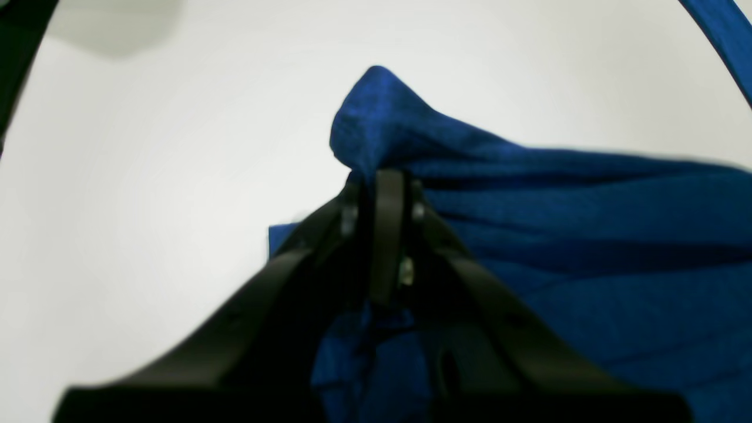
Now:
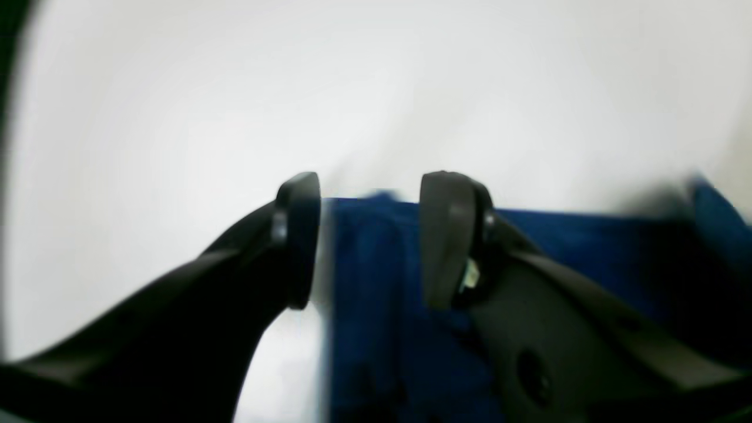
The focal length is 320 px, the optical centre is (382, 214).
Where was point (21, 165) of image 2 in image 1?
out of view
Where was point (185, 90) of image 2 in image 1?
[145, 174]
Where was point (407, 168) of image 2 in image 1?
hidden
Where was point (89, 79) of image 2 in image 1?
[58, 174]
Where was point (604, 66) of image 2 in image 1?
[521, 106]
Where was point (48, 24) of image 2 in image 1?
[24, 132]
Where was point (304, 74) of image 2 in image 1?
[251, 147]
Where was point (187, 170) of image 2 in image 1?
[146, 244]
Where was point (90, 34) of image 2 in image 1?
[61, 136]
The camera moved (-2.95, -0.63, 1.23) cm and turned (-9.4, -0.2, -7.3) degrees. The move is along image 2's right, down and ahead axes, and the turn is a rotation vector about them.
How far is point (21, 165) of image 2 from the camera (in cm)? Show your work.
In image 1: out of view, so can't triangulate
Estimated depth ≈ 15.4 cm
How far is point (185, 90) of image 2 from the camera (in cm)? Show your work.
In image 1: (145, 174)
Lens distortion: small
Corrected for the turn = (145, 174) rotated by (9.4, 0.2, 7.3) degrees = (147, 88)
Shift in x = 147 − 185 = -38 px
Pixels from centre = 147 − 382 = -235 px
Depth = (focal length × move right − pixels from centre × move ahead) ÷ shift = (320 × (-2.95) − (-235) × 1.23) ÷ (-38) = (-944 − (-289.05)) ÷ (-38) = -654.95 ÷ (-38) = 17.2 cm
